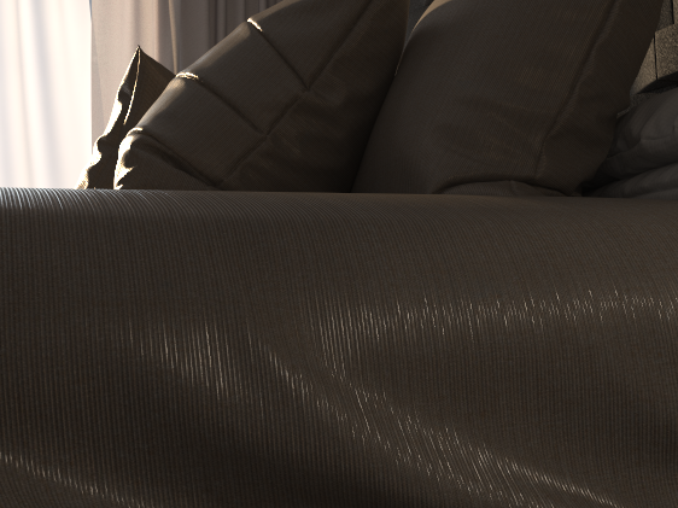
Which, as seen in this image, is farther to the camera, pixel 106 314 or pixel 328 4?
pixel 328 4

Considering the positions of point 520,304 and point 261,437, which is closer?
point 261,437

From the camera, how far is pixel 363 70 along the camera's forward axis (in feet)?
4.86

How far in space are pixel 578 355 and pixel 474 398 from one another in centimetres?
9

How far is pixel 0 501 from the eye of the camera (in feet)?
2.25

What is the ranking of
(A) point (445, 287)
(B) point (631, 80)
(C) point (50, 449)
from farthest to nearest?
1. (B) point (631, 80)
2. (A) point (445, 287)
3. (C) point (50, 449)

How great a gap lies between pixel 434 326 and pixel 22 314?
0.98 feet

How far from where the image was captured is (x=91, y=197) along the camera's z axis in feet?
2.80

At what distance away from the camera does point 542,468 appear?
812 mm

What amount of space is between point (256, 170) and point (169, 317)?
0.74m

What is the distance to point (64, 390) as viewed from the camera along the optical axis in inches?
28.5

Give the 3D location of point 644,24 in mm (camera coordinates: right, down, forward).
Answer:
(407, -305, 1394)

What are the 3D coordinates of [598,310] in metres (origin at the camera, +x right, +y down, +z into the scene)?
(0.21, 0.04, 0.84)

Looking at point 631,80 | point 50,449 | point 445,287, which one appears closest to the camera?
point 50,449

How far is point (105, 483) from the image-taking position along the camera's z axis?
29.0 inches

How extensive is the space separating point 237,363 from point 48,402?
0.42 ft

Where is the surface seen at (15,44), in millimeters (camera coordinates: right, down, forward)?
(-1232, -800, 4034)

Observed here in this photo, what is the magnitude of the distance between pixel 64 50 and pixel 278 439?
3.66m

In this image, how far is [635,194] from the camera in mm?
1359

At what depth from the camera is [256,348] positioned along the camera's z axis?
751mm

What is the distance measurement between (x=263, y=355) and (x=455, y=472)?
0.54ft

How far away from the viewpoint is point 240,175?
1457 millimetres
